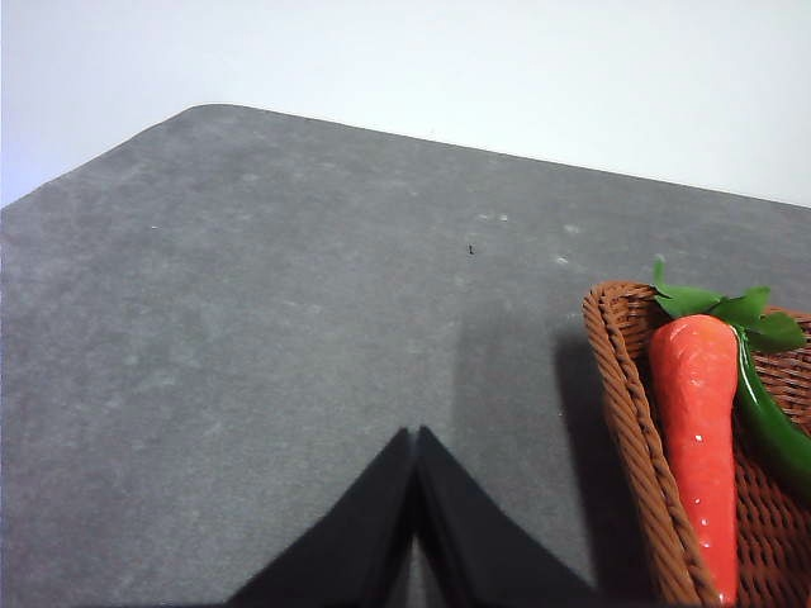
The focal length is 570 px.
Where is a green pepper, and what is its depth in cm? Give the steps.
Location: (781, 443)
Edge pixels: (745, 431), (781, 409)
Apparent span = sqrt((781 - 745)^2 + (431 - 409)^2) = 42 px
Actual span ≈ 2.1 cm
Depth = focal length * actual span / apparent span = 570 * 2.1 / 42 = 28.5 cm
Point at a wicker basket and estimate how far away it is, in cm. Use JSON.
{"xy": [621, 310], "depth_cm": 31.8}
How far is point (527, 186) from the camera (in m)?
0.650
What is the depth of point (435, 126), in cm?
72.3
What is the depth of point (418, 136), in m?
0.730
